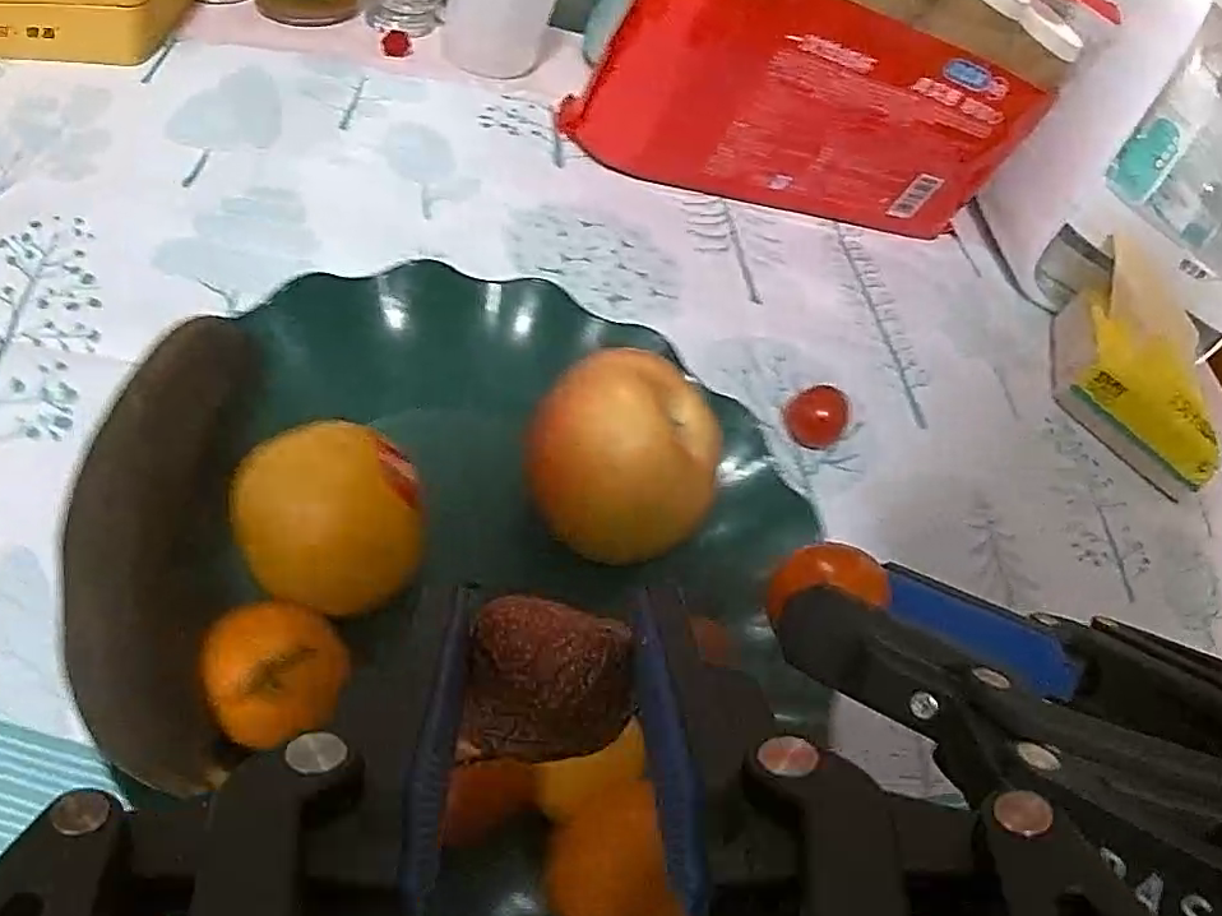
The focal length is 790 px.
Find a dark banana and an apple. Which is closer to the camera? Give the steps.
Dark banana: at (135, 554), depth ≈ 16.9 cm
Apple: at (626, 454), depth ≈ 21.7 cm
Compare the depths: 16.9 < 21.7
Closer to the camera: dark banana
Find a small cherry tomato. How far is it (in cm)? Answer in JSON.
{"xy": [818, 416], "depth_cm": 31.3}
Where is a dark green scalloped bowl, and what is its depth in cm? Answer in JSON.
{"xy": [339, 350], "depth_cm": 26.7}
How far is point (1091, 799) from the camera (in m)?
0.072
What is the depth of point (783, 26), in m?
0.327
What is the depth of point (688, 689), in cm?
9.0
